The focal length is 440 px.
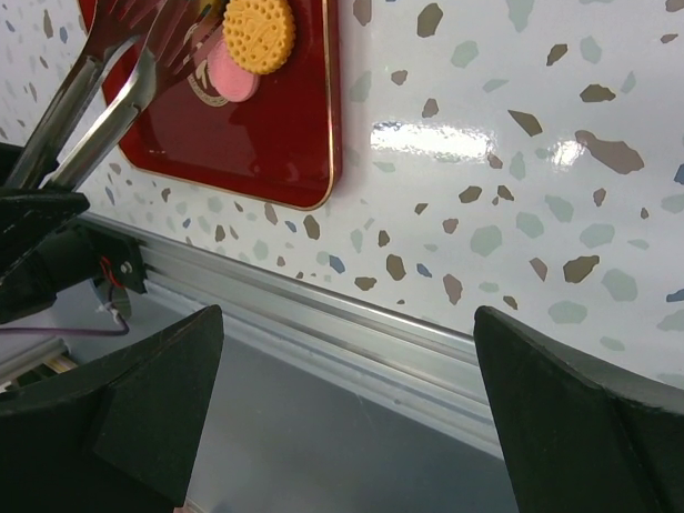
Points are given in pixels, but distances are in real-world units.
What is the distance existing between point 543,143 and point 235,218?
0.246 meters

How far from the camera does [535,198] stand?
0.721ft

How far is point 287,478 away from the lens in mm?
493

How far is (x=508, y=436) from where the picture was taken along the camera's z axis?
116 mm

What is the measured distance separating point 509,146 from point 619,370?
0.506ft

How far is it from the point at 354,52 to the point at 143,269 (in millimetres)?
363

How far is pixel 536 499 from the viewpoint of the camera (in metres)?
0.098

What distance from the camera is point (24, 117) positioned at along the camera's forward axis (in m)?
0.524

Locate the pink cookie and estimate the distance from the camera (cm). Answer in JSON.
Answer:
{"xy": [229, 79], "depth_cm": 29.4}

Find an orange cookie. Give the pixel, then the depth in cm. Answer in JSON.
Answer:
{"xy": [259, 29], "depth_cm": 25.7}

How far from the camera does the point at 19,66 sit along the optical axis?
48.0 centimetres

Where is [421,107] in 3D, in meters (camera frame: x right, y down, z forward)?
(0.043, -0.081, 0.236)

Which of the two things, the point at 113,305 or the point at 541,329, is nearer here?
the point at 541,329

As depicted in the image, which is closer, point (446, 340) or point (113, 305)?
point (446, 340)

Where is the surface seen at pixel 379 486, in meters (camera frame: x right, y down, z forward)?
(0.034, 0.210, 0.393)

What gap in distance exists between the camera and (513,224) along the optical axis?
23.2cm

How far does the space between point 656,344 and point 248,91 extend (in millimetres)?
278

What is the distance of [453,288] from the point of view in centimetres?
27.0
